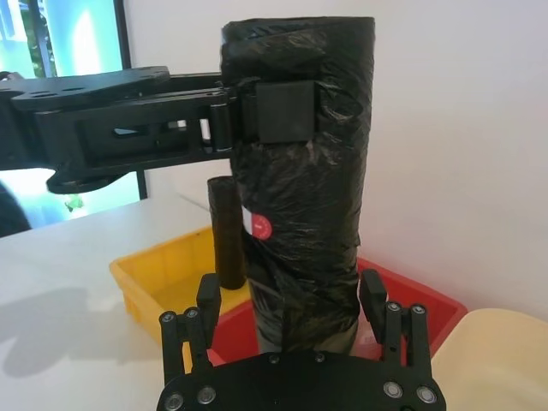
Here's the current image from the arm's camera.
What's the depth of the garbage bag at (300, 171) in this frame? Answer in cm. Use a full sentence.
Looking through the camera, the garbage bag at (300, 171) is about 12.2 cm away.

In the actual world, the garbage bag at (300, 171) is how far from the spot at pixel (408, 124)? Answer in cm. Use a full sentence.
The real-world distance between the garbage bag at (300, 171) and the spot at pixel (408, 124) is approximately 33.8 cm.

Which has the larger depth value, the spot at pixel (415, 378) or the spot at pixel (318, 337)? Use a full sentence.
Between the spot at pixel (318, 337) and the spot at pixel (415, 378), the one that lies farther from the camera is the spot at pixel (318, 337).

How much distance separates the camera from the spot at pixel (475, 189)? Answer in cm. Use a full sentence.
The camera is separated from the spot at pixel (475, 189) by 37.2 cm.

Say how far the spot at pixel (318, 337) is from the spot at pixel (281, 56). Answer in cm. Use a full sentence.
The segment joining the spot at pixel (318, 337) and the spot at pixel (281, 56) has a length of 11.9 cm.

